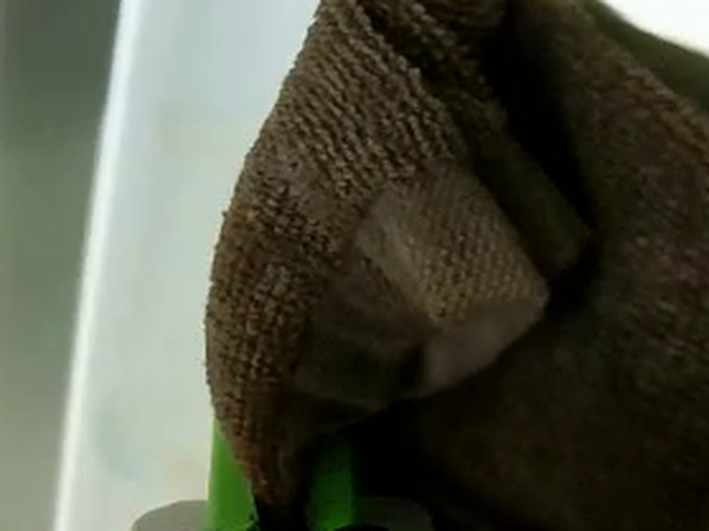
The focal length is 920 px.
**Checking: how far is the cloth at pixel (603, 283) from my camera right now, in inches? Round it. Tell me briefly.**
In camera coordinates, the cloth at pixel (603, 283) has a depth of 4 inches.

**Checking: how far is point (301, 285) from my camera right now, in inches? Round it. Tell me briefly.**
In camera coordinates, point (301, 285) has a depth of 4 inches.

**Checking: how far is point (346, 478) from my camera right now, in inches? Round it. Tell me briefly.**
In camera coordinates, point (346, 478) has a depth of 5 inches.

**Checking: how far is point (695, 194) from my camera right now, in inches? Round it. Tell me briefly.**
In camera coordinates, point (695, 194) has a depth of 4 inches.

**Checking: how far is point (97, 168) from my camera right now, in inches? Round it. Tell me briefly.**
In camera coordinates, point (97, 168) has a depth of 7 inches.

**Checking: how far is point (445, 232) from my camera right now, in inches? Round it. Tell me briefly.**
In camera coordinates, point (445, 232) has a depth of 4 inches.

